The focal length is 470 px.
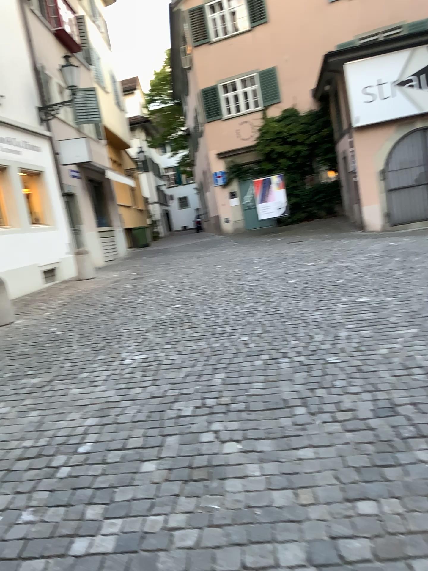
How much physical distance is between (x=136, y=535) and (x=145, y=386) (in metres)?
1.63

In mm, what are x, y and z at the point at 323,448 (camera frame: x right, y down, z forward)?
(551, 845, 2373)

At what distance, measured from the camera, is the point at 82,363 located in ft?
14.0

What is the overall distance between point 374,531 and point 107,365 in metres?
2.81

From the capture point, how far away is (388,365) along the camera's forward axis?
10.8ft

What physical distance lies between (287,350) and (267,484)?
184cm

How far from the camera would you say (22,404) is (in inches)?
137

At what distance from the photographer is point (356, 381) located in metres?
3.10

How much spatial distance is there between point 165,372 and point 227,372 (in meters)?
0.52

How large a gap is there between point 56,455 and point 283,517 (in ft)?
4.53

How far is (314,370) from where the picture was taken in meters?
3.41

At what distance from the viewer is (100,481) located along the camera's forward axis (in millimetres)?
2352

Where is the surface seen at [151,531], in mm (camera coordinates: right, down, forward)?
(-252, 1034, 1952)

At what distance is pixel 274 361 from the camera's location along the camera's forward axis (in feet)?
12.2

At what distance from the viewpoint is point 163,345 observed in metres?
4.56

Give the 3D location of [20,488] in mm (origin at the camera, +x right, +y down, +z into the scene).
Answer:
(-970, 1051, 2385)

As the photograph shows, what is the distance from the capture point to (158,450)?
2.57 m

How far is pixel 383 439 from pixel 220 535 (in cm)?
99
